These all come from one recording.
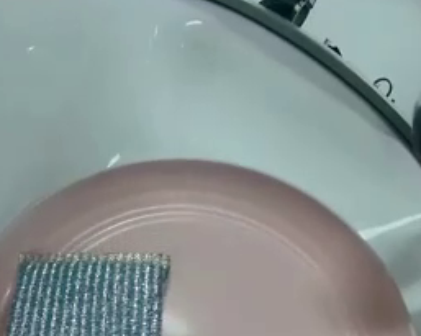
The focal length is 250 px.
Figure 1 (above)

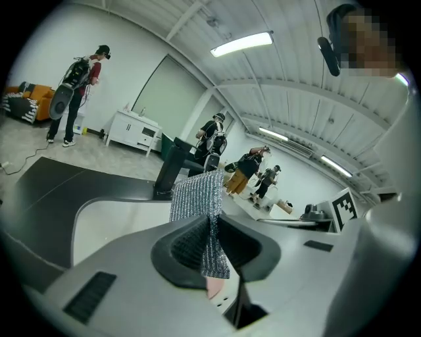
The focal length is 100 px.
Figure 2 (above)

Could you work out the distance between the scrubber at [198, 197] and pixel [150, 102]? 117.0 inches.
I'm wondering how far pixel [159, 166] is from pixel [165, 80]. 87.8 inches.
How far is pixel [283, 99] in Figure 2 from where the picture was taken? 69.1 inches.
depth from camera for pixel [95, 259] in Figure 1 4.0 inches.
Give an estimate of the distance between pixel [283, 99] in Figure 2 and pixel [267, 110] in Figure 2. 22.3 inches.
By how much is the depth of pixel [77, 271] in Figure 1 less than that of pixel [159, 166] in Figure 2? 78.0 inches.
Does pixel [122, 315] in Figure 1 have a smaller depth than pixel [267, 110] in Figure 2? Yes.
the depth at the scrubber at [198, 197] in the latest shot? 4.5 inches.
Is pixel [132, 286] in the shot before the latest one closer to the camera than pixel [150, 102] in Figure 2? Yes.
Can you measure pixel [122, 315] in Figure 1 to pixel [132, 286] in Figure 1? 0.6 inches.
